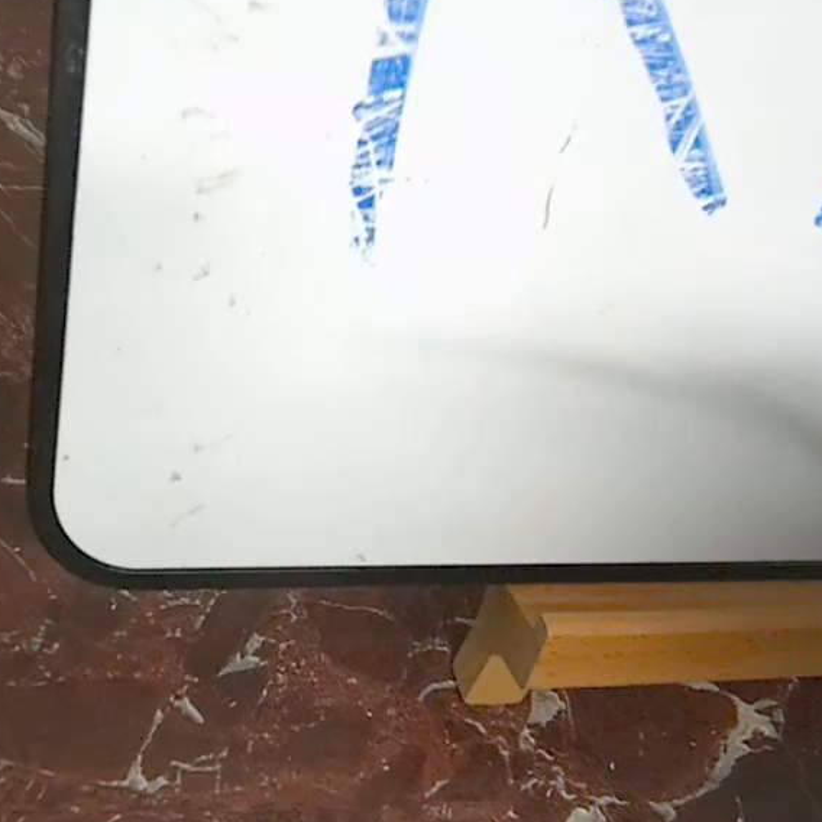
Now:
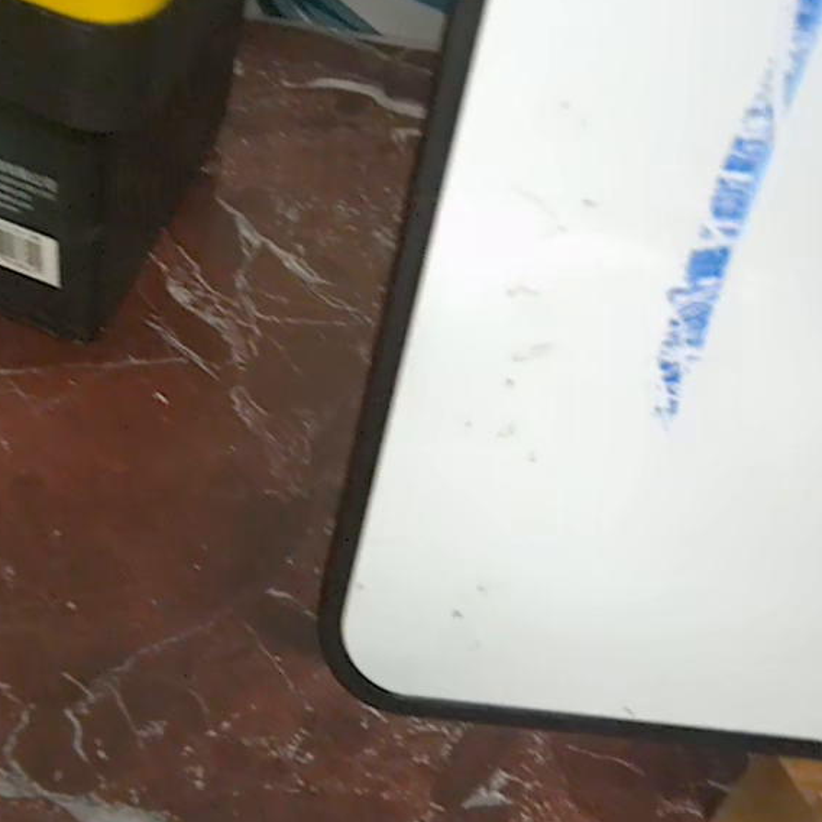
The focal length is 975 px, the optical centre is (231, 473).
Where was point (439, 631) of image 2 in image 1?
[158, 497]
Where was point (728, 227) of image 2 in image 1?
[406, 32]
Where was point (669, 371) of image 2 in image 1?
[362, 196]
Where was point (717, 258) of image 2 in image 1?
[398, 67]
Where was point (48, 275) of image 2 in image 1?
out of view
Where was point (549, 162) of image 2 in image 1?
out of view
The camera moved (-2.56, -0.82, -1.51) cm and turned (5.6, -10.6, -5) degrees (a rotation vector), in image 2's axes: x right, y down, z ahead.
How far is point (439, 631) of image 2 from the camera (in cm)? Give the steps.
Match in image 1: (158, 497)
Lens distortion: small, but non-square pixels can throw off triangulation
Depth by eye ≈ 22.3 cm
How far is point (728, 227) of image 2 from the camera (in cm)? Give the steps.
Match in image 1: (406, 32)
Lens distortion: small, but non-square pixels can throw off triangulation
Depth by eye ≈ 18.2 cm
